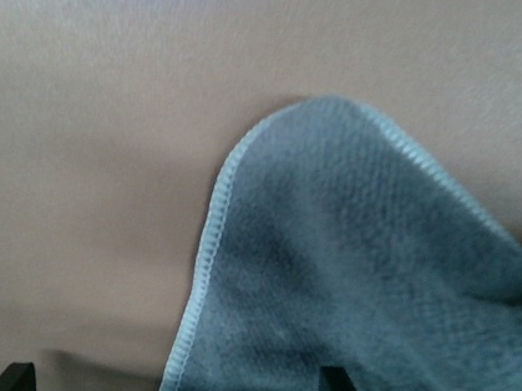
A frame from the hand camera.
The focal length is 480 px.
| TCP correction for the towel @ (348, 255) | Right: 5.1 cm, then up: 4.6 cm |
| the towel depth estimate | 14.3 cm |
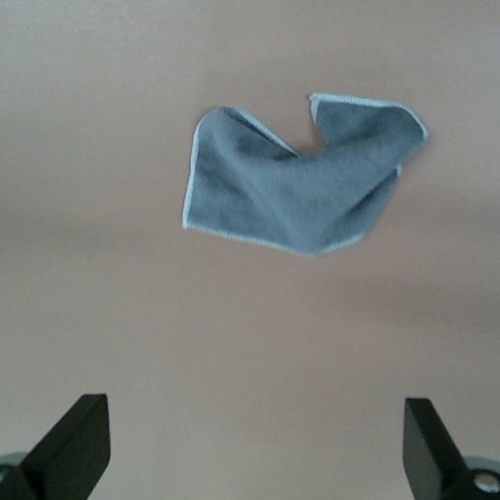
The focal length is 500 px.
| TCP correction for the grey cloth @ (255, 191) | Left: 2.3 cm, then up: 5.5 cm |
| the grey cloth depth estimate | 47.3 cm |
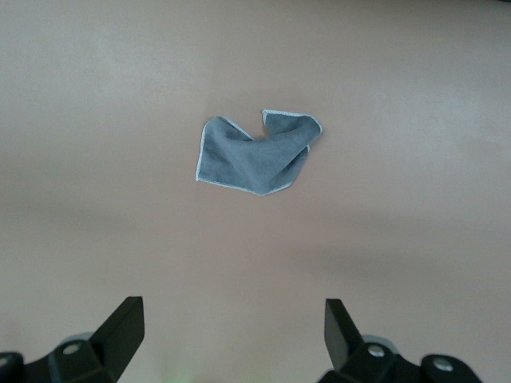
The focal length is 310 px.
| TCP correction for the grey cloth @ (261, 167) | Right: 2.1 cm, then up: 6.0 cm |
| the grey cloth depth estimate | 54.7 cm |
